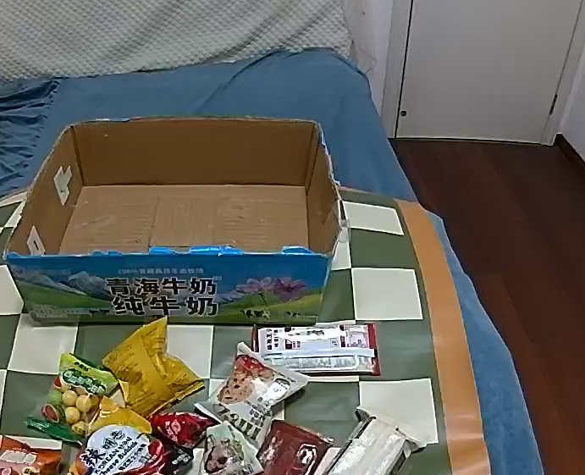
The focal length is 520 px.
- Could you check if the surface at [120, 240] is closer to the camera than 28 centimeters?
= no
